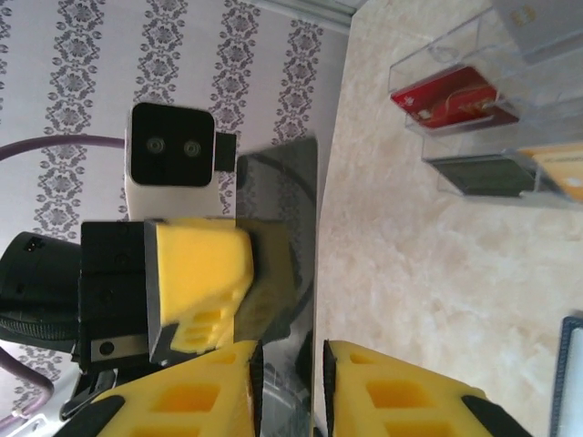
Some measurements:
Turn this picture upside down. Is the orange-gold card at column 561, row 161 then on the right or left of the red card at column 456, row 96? left
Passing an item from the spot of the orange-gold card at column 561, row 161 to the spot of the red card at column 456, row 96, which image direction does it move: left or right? left
